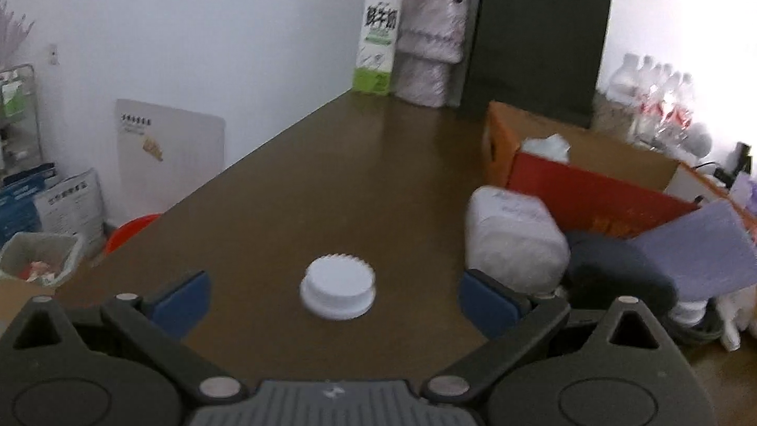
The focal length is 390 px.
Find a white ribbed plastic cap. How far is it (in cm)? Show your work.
Position in the image: (337, 285)
Endpoints: (300, 287), (374, 287)
Size in the image = 374 − 300 = 74 px
Actual size ≈ 4.1 cm
Depth = focal length × actual size ÷ size in the image = 390 × 4.1 ÷ 74 = 21.6 cm
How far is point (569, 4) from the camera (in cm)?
58.8
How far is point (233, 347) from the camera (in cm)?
17.8
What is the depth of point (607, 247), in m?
0.209
